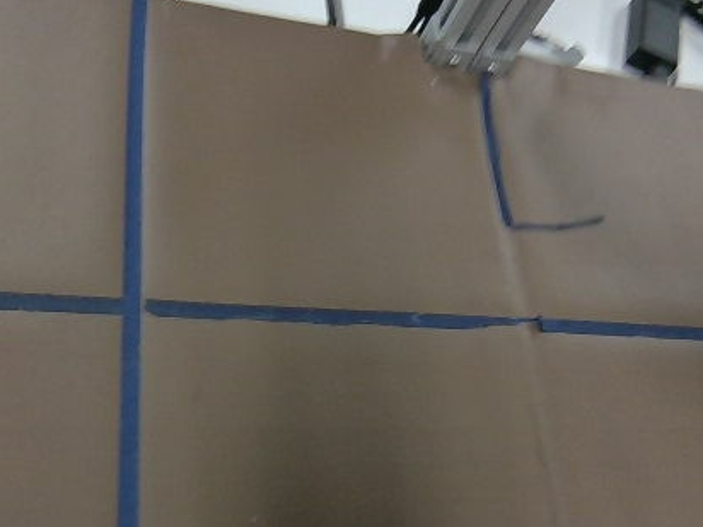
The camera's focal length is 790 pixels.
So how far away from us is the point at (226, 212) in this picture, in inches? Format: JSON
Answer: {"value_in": 18.7}
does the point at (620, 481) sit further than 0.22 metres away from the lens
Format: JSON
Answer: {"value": true}
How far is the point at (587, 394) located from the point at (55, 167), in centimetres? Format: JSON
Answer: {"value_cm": 34.8}
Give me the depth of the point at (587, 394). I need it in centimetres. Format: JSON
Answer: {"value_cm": 49.5}
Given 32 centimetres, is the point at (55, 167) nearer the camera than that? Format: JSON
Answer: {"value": false}
